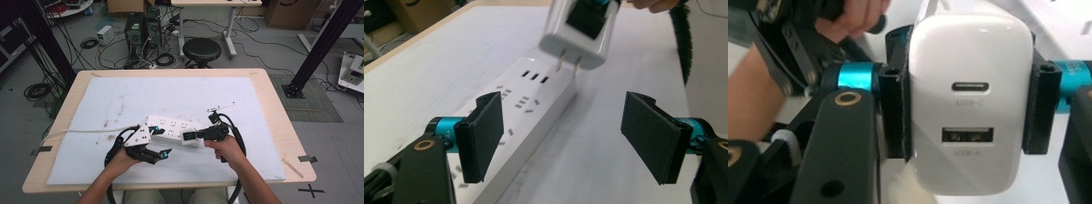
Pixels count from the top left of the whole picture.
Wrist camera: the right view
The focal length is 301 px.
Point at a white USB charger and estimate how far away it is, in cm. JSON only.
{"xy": [966, 101], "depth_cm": 8.7}
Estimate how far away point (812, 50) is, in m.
0.176
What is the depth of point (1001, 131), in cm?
9.0
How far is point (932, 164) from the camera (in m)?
0.095
